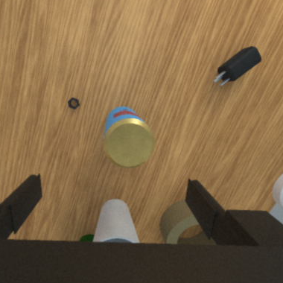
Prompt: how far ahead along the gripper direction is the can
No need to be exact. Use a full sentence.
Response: Projected onto the approach axis, the distance from the fingertips to the can comes to 0.08 meters.

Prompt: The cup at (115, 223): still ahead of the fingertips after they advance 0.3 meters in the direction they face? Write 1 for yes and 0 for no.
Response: 0

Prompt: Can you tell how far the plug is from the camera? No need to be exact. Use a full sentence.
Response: The plug has a depth from the camera of 0.26 meters.

